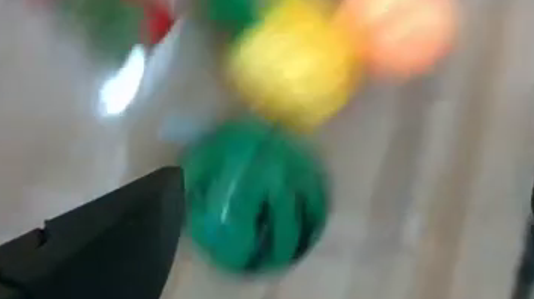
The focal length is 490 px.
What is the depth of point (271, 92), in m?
0.200
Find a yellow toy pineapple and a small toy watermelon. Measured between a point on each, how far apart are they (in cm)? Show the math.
Yellow toy pineapple: pixel (294, 70), depth ~ 19.7 cm
Small toy watermelon: pixel (257, 197), depth ~ 18.7 cm
Gap in the image plane ~ 5.1 cm
Depth gap = 19.7 - 18.7 = 1.0 cm
Distance = sqrt(gap in the image plane**2 + depth gap**2) = sqrt(5.1**2 + 1.0**2) = 5.2 cm
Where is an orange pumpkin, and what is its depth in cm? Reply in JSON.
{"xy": [398, 8], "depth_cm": 21.5}
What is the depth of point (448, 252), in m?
0.302
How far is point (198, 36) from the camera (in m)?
0.217
